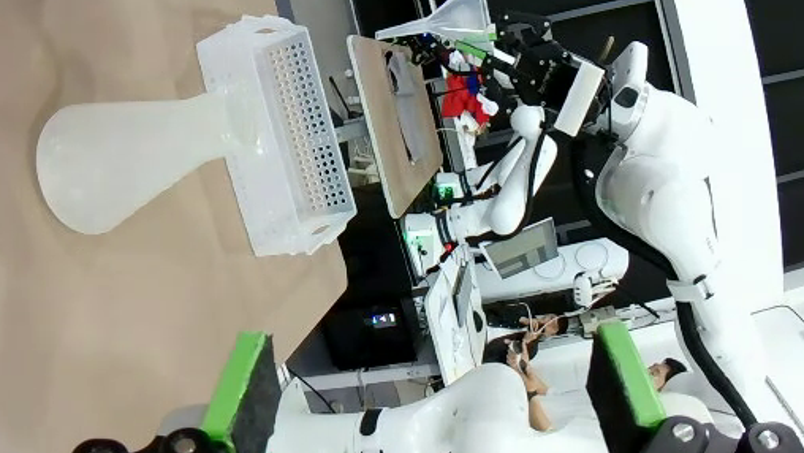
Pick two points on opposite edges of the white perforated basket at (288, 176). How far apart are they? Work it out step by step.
Physical span ≈ 28.8 cm
Opposite edges: (245, 17), (309, 252)
Span in the image = √((309 - 245)² + (252 - 17)²) = 244 px
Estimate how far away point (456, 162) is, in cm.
351.9
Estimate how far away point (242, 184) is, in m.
0.646
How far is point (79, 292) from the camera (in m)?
0.375
